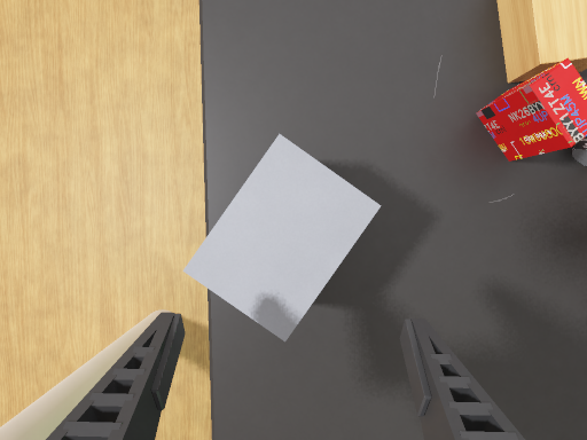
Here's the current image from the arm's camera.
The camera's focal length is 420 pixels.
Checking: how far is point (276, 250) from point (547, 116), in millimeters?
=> about 132 millimetres
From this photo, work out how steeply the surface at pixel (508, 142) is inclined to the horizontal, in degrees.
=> about 90 deg
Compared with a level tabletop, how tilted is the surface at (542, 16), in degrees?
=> about 0 deg
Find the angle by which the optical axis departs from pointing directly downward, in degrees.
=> about 2 deg
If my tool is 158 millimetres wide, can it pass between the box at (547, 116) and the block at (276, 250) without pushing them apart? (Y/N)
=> N
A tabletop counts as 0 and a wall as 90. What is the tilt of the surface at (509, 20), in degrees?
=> about 90 deg
